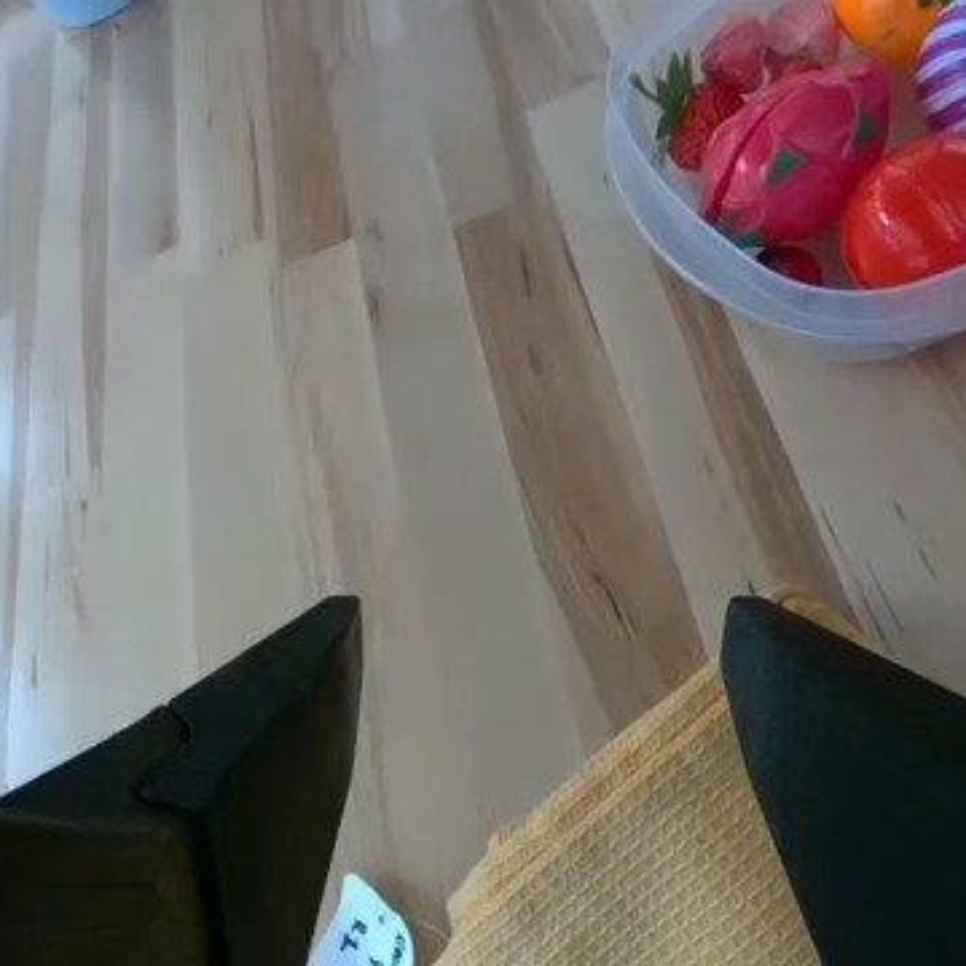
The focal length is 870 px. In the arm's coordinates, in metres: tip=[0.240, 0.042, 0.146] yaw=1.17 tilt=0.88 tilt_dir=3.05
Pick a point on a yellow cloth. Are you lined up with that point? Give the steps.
Yellow cloth: pixel (631, 876)
Spot straight below the gripper: (702, 783)
Offset right in the picture ≈ -0.020 m
Offset up in the picture ≈ -0.019 m
Picture right, in the arm's axes = (cos(yaw), sin(yaw)) = (cos(1.17), sin(1.17)) = (0.390, 0.921)
Picture up, in the arm's axes = (-sin(yaw), cos(yaw)) = (-0.921, 0.390)
Move = offset right * picture right + offset up * picture up = -0.020 * (0.390, 0.921) + (-0.019) * (-0.921, 0.390) = (0.010, -0.026) m
Goal = tip + move = (0.240, 0.042) + (0.010, -0.026) = (0.250, 0.016) m
Distance to move = sqrt(0.010^2 + (-0.026)^2) = 0.028 m
Lined up (within 0.02 m)? 0.028 >= 0.02, so no
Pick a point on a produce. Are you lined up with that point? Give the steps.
Produce: pixel (948, 199)
Spot straight below the gripper: (702, 783)
Offset right in the picture ≈ 0.092 m
Offset up in the picture ≈ 0.160 m
Picture right, in the arm's axes = (cos(yaw), sin(yaw)) = (cos(1.17), sin(1.17)) = (0.390, 0.921)
Picture up, in the arm's axes = (-sin(yaw), cos(yaw)) = (-0.921, 0.390)
Move = offset right * picture right + offset up * picture up = 0.092 * (0.390, 0.921) + 0.160 * (-0.921, 0.390) = (-0.111, 0.147) m
Goal = tip + move = (0.240, 0.042) + (-0.111, 0.147) = (0.129, 0.189) m
Distance to move = sqrt((-0.111)^2 + 0.147^2) = 0.184 m
Lined up (within 0.02 m)? 0.184 >= 0.02, so no
